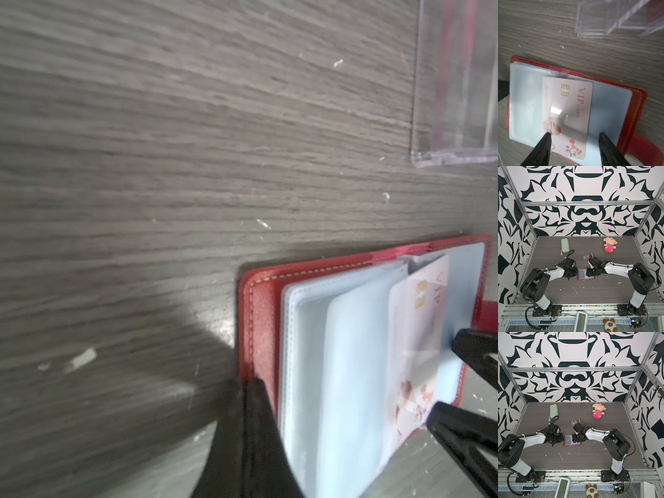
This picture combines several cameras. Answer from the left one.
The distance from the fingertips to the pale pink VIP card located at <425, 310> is four inches.
